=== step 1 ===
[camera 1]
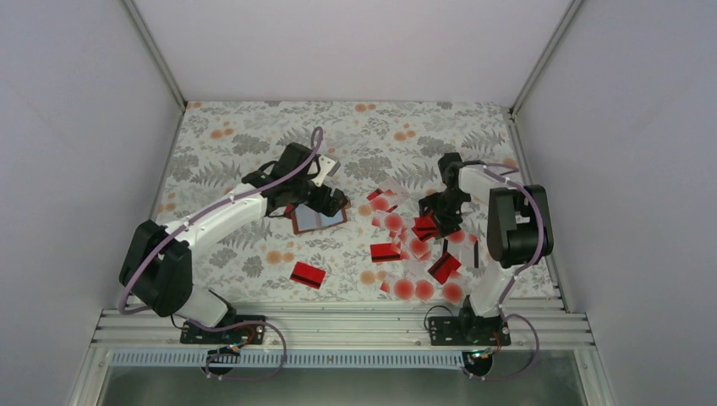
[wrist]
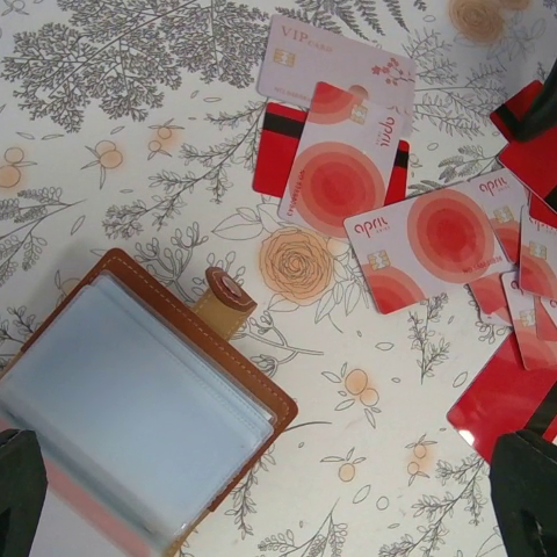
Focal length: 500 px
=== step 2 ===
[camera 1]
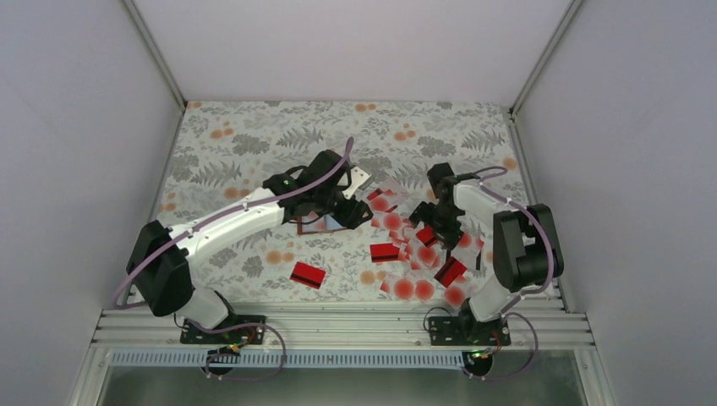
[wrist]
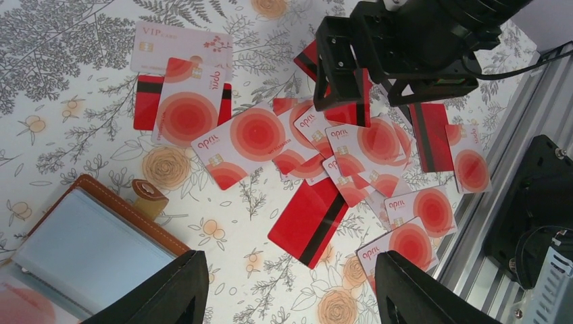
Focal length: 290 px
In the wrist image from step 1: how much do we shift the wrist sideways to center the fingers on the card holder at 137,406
left 52 mm
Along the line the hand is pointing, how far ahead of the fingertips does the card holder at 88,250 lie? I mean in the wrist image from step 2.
87 mm
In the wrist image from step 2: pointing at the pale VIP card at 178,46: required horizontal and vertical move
left 111 mm and up 53 mm
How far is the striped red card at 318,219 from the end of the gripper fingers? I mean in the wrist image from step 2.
192 mm
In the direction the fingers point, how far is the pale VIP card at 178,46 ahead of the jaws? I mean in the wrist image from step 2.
231 mm
